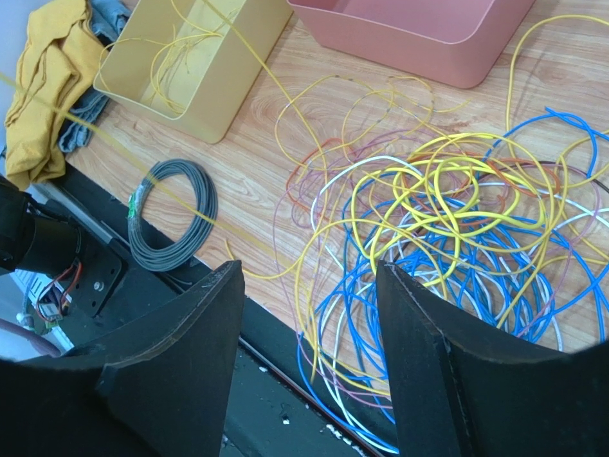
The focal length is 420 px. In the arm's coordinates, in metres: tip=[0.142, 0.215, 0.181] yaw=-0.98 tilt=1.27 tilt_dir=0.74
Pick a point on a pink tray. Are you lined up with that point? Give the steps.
Pink tray: at (353, 27)
Spot straight below the gripper: (419, 323)
Error right in the image ~ -0.018 m
Error up in the image ~ 0.231 m
Image right, in the arm's axes = (cos(yaw), sin(yaw)) = (cos(-0.98), sin(-0.98)) = (0.557, -0.830)
Image up, in the arm's axes = (-sin(yaw), cos(yaw)) = (0.830, 0.557)
Move = error right * image right + error up * image up = -0.018 * (0.557, -0.830) + 0.231 * (0.830, 0.557) = (0.182, 0.144) m
New position = tip + move = (0.142, 0.215) + (0.182, 0.144) = (0.324, 0.359) m
Distance to move = sqrt(0.182**2 + 0.144**2) = 0.232 m
Lined up (within 0.02 m)? 0.232 >= 0.02, so no
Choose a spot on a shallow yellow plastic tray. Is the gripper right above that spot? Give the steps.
Shallow yellow plastic tray: at (204, 85)
Spot straight below the gripper: (419, 323)
Error right in the image ~ -0.167 m
Error up in the image ~ 0.224 m
Image right, in the arm's axes = (cos(yaw), sin(yaw)) = (cos(-0.98), sin(-0.98)) = (0.557, -0.830)
Image up, in the arm's axes = (-sin(yaw), cos(yaw)) = (0.830, 0.557)
Move = error right * image right + error up * image up = -0.167 * (0.557, -0.830) + 0.224 * (0.830, 0.557) = (0.093, 0.263) m
New position = tip + move = (0.142, 0.215) + (0.093, 0.263) = (0.235, 0.478) m
Distance to move = sqrt(0.093**2 + 0.263**2) = 0.279 m
Lined up (within 0.02 m)? 0.279 >= 0.02, so no
